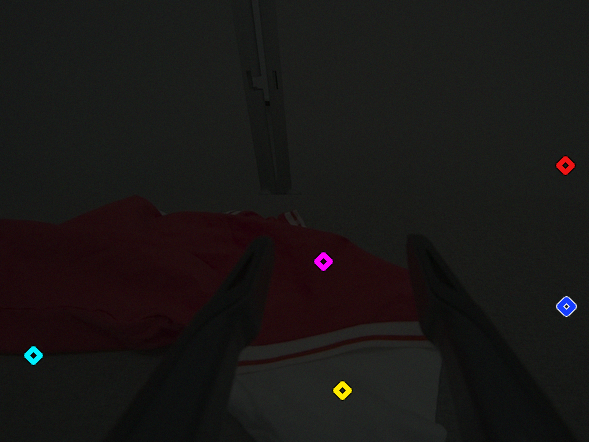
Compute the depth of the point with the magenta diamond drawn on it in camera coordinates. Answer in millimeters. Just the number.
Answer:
283
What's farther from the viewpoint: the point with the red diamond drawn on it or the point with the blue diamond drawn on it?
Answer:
point with the red diamond drawn on it
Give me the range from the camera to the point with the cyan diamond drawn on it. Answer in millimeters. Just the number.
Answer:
262
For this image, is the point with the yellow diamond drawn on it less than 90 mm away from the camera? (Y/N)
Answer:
N
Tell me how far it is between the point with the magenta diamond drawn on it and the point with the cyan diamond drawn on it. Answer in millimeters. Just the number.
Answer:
231
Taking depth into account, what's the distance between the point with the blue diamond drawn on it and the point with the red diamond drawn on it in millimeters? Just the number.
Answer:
590
